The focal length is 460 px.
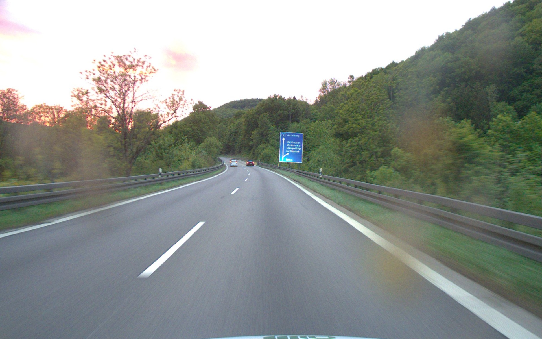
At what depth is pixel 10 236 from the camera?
10.1 metres

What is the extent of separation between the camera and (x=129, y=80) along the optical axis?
4801cm

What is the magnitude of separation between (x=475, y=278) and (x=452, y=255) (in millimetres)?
927

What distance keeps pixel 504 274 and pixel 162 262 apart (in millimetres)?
4954

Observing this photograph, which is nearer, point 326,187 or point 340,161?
point 326,187

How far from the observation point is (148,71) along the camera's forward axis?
48.7 m

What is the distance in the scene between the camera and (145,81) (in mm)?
49120

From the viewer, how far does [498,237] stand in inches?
279

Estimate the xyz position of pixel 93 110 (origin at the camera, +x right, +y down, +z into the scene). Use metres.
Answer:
(-20.08, -5.86, 50.20)

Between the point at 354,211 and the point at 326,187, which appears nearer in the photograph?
the point at 354,211

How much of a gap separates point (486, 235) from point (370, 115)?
3670 cm

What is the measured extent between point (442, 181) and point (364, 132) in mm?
20517

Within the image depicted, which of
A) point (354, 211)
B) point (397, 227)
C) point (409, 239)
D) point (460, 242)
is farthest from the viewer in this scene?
point (354, 211)

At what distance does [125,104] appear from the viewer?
151 feet

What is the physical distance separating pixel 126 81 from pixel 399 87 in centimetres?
2753

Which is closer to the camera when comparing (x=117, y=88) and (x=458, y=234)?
(x=458, y=234)

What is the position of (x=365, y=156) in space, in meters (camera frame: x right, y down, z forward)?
(8.15, -0.91, 41.22)

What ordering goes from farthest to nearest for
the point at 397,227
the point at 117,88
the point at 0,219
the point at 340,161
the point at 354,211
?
the point at 340,161 → the point at 117,88 → the point at 354,211 → the point at 0,219 → the point at 397,227

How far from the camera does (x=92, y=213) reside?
1503 cm

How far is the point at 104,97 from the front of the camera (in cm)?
5048

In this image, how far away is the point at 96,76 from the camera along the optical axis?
47618 millimetres

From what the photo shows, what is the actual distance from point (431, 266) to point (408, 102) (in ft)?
117

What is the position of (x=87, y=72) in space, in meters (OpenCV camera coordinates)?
(-19.49, -9.33, 47.15)
